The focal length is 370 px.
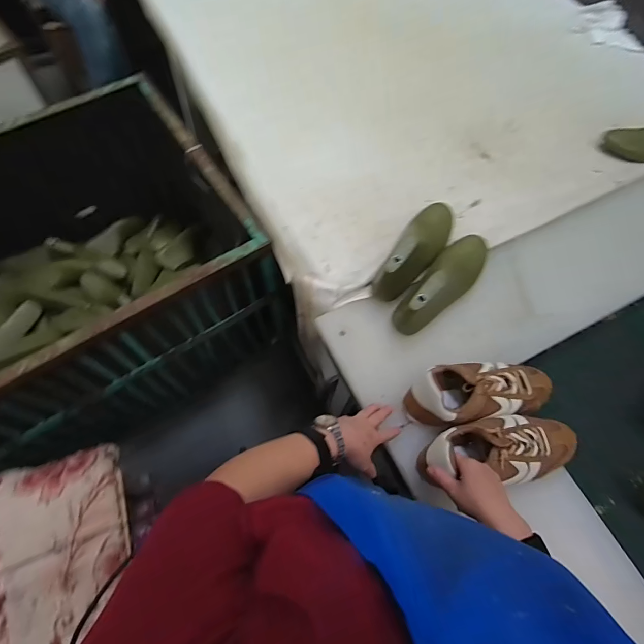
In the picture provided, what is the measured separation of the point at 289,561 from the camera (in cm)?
20.5

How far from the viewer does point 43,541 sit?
64.9cm

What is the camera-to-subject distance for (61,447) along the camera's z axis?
2.895ft

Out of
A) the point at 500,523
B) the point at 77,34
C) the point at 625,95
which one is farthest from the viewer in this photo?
the point at 77,34

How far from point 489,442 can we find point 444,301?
25.8cm

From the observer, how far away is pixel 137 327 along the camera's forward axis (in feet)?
2.520

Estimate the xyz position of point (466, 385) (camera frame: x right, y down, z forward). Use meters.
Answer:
(0.232, 0.103, 0.601)

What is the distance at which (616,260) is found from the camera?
102.0cm

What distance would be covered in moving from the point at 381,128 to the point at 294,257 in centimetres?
44.7

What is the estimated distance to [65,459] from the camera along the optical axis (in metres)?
0.747

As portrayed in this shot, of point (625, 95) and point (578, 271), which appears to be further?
point (625, 95)

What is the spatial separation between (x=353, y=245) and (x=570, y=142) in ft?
2.301

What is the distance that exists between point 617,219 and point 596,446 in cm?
61.6

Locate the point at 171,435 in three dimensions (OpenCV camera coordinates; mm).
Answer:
(-446, 334, 1105)

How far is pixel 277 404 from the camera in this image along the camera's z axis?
1.287 metres

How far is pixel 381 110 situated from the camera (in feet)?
3.174

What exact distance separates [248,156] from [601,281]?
3.410ft

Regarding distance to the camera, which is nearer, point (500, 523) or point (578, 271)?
point (500, 523)

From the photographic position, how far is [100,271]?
1169 mm

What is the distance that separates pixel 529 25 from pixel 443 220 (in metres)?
0.887

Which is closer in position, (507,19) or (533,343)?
(533,343)

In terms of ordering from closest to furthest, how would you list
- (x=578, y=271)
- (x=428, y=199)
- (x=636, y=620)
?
(x=636, y=620) → (x=428, y=199) → (x=578, y=271)

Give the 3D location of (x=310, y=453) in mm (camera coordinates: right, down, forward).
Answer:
(-14, 156, 442)
